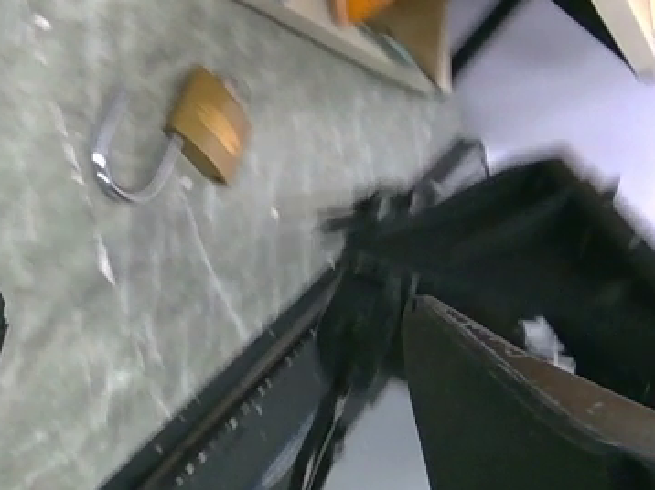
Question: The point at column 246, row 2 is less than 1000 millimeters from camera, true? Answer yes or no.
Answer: Yes

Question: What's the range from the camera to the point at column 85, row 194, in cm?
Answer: Approx. 38.6 centimeters

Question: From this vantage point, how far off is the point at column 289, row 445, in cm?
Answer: Approx. 57.5 centimeters

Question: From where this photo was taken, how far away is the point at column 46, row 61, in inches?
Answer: Approx. 14.2 inches

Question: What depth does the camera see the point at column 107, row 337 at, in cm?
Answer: Approx. 40.6 centimeters

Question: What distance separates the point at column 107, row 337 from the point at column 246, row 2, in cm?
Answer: Approx. 25.5 centimeters

